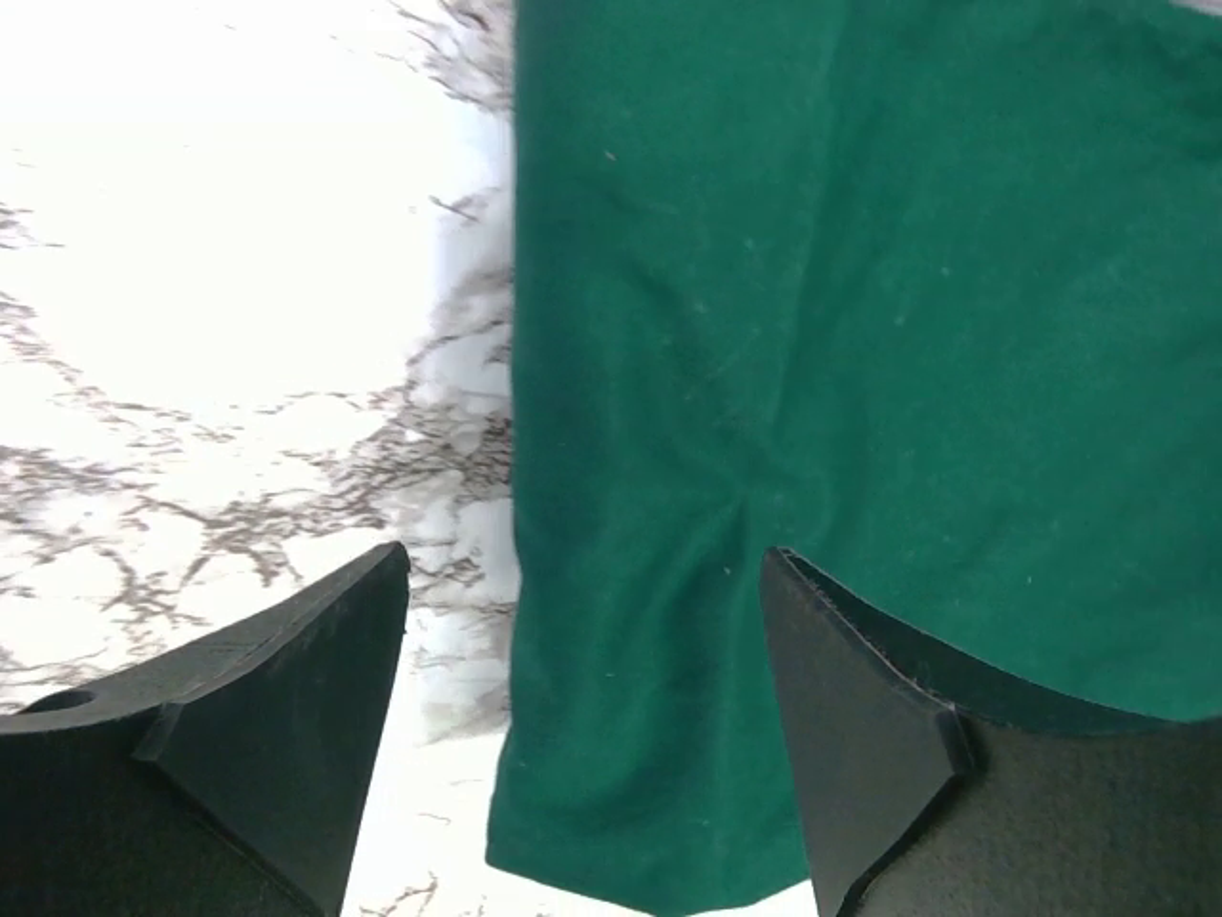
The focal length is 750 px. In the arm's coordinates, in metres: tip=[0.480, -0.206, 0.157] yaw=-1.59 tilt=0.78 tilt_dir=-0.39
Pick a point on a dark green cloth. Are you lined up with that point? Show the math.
Dark green cloth: pixel (871, 266)
Going straight down, the gripper lands at: (502, 489)
Gap right in the image ≈ 0.120 m
Gap up in the image ≈ 0.068 m
Image right, in the arm's axes = (cos(yaw), sin(yaw)) = (cos(-1.59), sin(-1.59)) = (-0.019, -1.000)
Image up, in the arm's axes = (-sin(yaw), cos(yaw)) = (1.000, -0.019)
Move = gap right * image right + gap up * image up = 0.120 * (-0.019, -1.000) + 0.068 * (1.000, -0.019) = (0.066, -0.121) m
Target = tip + move = (0.480, -0.206) + (0.066, -0.121) = (0.546, -0.327) m
Length of the move = sqrt(0.066^2 + (-0.121)^2) = 0.138 m
Lined up (within 0.02 m)? 0.138 >= 0.02, so no
